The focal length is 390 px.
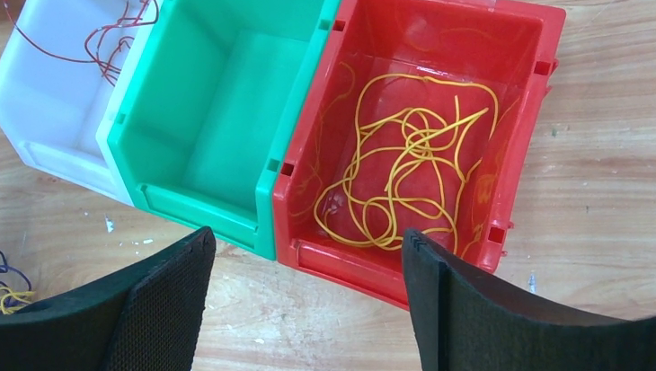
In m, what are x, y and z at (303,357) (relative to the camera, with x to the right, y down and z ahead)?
(-0.018, 0.123, 0.273)

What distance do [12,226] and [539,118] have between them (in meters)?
0.457

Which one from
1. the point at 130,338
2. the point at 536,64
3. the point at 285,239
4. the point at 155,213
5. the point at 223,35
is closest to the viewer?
the point at 130,338

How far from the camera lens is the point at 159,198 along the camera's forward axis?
0.893 ft

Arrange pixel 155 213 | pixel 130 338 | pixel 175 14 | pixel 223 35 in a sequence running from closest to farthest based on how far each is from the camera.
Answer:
pixel 130 338
pixel 175 14
pixel 155 213
pixel 223 35

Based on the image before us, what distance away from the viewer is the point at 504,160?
7.56 inches

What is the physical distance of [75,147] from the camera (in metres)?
0.345

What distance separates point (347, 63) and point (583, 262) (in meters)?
0.195

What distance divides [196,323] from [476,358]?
0.089m

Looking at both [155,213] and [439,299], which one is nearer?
[439,299]

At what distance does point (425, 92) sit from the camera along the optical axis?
0.279 m

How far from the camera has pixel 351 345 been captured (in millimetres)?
267

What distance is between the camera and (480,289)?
0.284 feet

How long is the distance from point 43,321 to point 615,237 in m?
0.291

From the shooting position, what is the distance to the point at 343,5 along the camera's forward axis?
0.226 m

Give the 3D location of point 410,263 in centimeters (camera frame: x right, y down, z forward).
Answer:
(2.9, 2.7, 13.4)

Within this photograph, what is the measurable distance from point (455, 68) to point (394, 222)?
116 mm

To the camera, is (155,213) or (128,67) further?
(155,213)

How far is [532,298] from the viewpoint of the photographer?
8.4 centimetres

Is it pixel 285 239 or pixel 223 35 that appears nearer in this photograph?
pixel 285 239

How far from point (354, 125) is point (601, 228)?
17.5 cm

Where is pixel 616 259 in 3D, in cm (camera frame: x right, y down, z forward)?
(18.0, 4.6, 24.1)

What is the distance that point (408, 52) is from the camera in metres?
0.271
